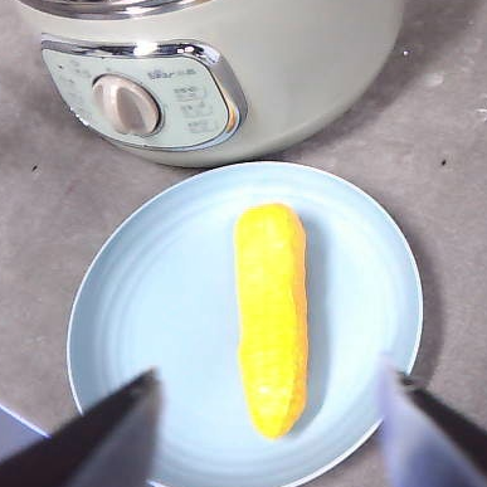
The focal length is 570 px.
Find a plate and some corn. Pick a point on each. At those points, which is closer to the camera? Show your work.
Plate: at (155, 300), depth ≈ 34.9 cm
Corn: at (269, 233), depth ≈ 31.2 cm
Comparison: 31.2 < 34.9
Closer: corn
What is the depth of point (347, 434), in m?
0.278
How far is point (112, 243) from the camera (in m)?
0.354
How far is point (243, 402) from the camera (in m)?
0.306
